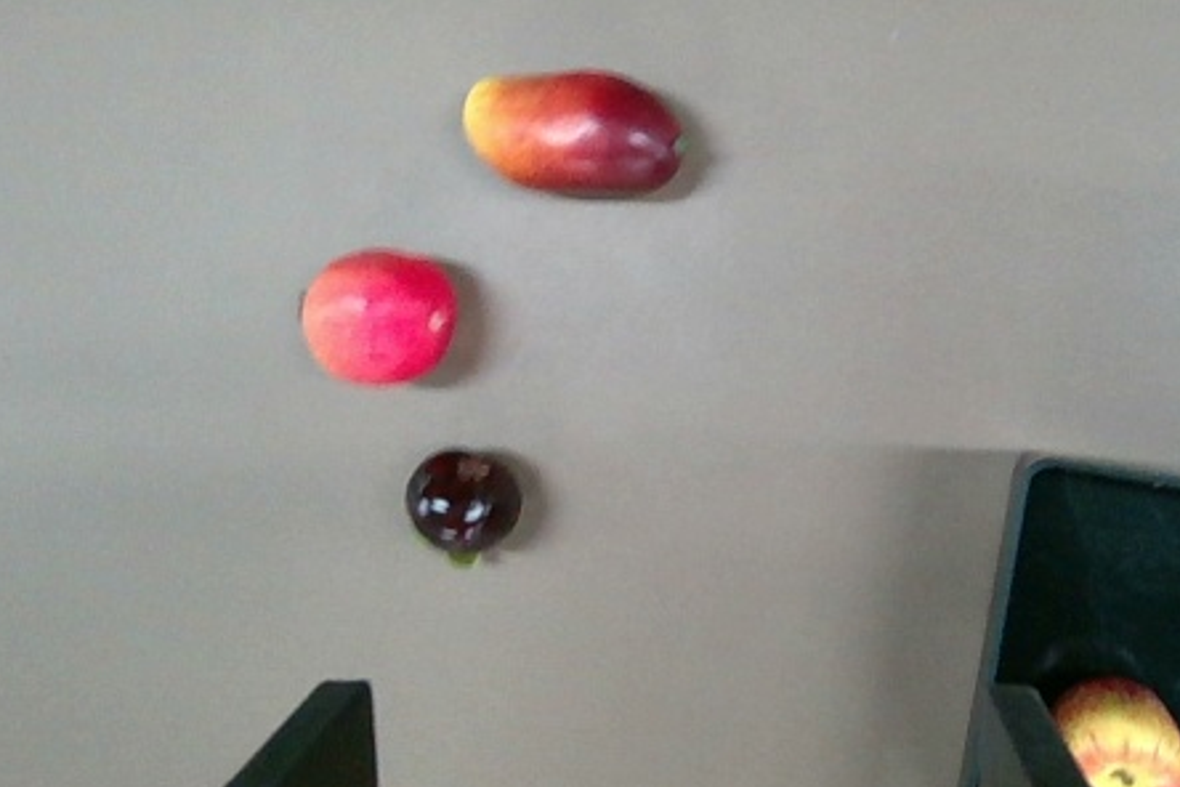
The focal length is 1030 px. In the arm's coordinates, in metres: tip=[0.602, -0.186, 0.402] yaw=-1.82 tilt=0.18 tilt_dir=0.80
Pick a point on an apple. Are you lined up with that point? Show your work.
Apple: pixel (381, 304)
Going straight down, the gripper lands at: (843, 461)
Offset right in the picture ≈ -0.233 m
Offset up in the picture ≈ 0.090 m
Picture right, in the arm's axes = (cos(yaw), sin(yaw)) = (cos(-1.82), sin(-1.82)) = (-0.247, -0.969)
Picture up, in the arm's axes = (-sin(yaw), cos(yaw)) = (0.969, -0.247)
Move = offset right · picture right + offset up · picture up = -0.233 · (-0.247, -0.969) + 0.090 · (0.969, -0.247) = (0.145, 0.204) m
New position = tip + move = (0.602, -0.186) + (0.145, 0.204) = (0.747, 0.018) m
Distance to move = √(0.145² + 0.204²) = 0.250 m
Lined up (within 0.02 m)? 0.250 ≥ 0.02, so no
